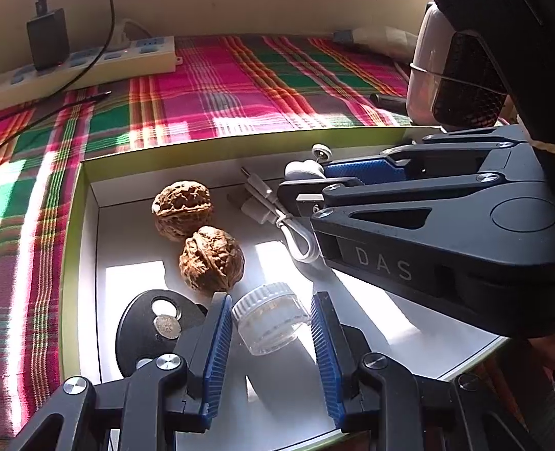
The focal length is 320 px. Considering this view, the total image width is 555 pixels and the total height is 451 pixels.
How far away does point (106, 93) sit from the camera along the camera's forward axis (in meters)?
0.258

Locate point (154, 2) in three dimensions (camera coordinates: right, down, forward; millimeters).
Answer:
(-172, -314, 338)

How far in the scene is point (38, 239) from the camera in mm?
143

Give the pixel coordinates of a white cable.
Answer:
(281, 217)

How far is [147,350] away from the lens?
0.096 metres

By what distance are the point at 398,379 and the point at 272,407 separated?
60mm

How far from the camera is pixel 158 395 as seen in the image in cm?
6.3

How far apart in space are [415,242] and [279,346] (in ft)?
0.253

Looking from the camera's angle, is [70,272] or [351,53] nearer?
[70,272]

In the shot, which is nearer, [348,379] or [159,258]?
[348,379]

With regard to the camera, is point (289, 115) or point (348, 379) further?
point (289, 115)

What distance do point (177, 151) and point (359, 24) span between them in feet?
1.584

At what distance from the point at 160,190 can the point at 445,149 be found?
0.484 ft

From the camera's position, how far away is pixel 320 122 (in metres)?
0.253

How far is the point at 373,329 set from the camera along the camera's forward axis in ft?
0.445

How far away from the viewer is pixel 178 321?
11.2 centimetres

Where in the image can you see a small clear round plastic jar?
(271,317)

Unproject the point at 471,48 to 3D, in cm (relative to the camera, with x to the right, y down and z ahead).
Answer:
(17.1, -15.3, 20.5)

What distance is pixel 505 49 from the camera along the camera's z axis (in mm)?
43
